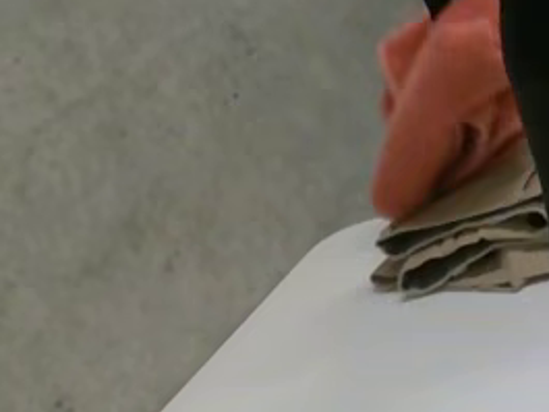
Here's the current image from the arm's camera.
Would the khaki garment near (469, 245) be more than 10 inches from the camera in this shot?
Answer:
Yes.
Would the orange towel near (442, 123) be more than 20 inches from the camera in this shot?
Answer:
Yes.
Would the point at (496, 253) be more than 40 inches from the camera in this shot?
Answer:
No.
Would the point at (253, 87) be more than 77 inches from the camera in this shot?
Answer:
No.
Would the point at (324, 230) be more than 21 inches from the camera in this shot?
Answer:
Yes.
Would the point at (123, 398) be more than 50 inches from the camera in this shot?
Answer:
No.
